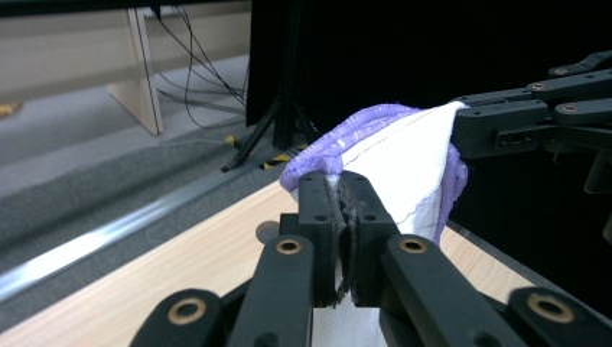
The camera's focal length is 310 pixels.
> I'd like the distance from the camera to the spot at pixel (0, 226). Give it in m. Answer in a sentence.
The spot at pixel (0, 226) is at a depth of 1.107 meters.
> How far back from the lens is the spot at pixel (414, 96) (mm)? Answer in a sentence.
The distance between the lens and the spot at pixel (414, 96) is 1054 millimeters.
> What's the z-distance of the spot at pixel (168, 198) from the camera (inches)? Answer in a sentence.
The estimated depth of the spot at pixel (168, 198) from the camera is 51.6 inches.
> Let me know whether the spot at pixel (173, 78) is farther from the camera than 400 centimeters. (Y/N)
N
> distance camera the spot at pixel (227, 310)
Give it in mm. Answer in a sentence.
The spot at pixel (227, 310) sits 61 millimeters from the camera.
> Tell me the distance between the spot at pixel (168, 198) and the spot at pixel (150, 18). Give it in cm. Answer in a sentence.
The Euclidean distance from the spot at pixel (168, 198) to the spot at pixel (150, 18) measures 76.3 centimeters.
